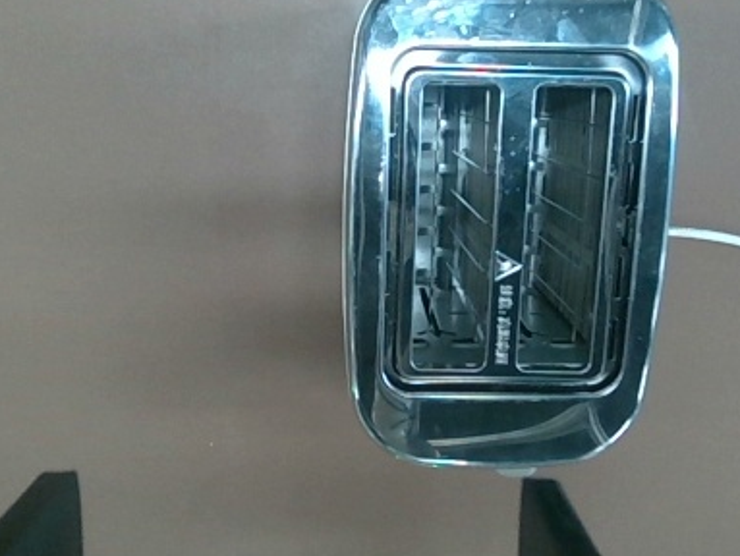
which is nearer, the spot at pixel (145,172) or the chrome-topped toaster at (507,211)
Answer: The chrome-topped toaster at (507,211).
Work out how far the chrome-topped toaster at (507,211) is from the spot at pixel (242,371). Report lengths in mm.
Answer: 282mm.
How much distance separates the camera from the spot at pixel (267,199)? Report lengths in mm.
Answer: 528mm.
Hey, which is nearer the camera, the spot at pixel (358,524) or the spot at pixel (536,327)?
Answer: The spot at pixel (536,327).
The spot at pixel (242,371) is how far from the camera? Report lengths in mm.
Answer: 562mm.
